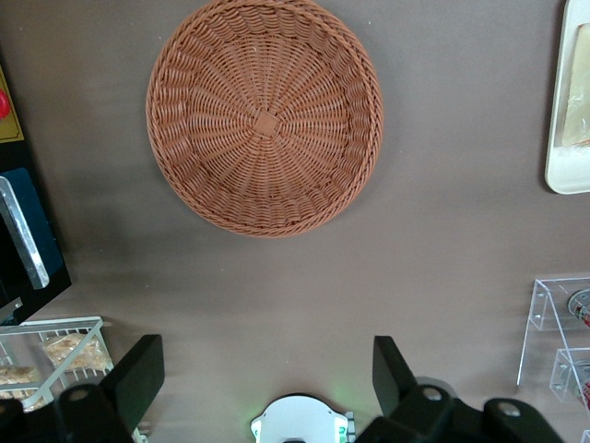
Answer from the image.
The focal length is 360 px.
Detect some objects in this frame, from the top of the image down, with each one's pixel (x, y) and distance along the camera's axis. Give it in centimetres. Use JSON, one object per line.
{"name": "round wicker basket", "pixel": [265, 117], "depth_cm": 47.4}
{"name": "white plastic tray", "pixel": [567, 168], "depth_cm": 48.9}
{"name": "white wire basket", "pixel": [20, 345], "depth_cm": 65.0}
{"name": "clear plastic food package", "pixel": [94, 355], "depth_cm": 61.9}
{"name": "clear acrylic rack", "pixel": [553, 377], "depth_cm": 59.8}

